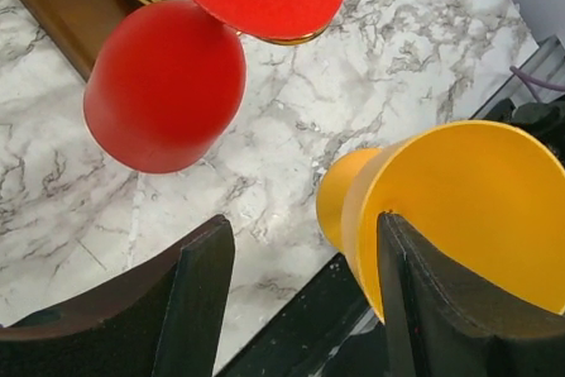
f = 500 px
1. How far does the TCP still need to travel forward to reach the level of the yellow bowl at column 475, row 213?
0.032 metres
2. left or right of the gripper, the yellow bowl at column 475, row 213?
right
